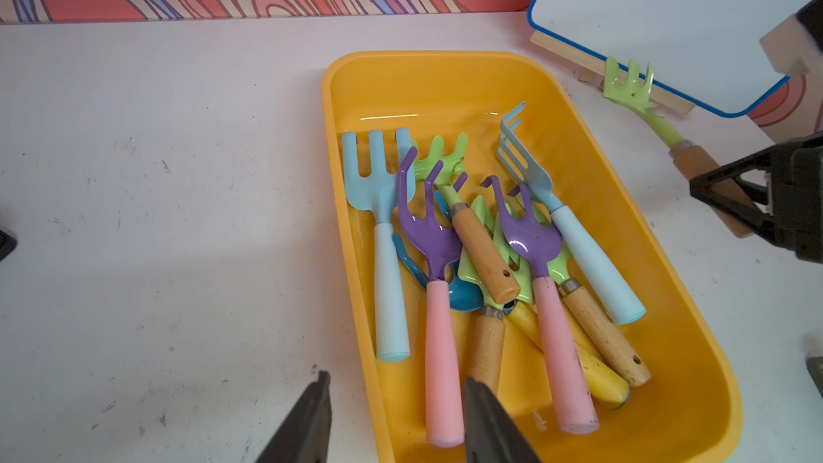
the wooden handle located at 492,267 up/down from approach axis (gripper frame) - 62 mm down.
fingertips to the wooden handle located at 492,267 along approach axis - 149 mm.
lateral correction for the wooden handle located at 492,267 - Right.
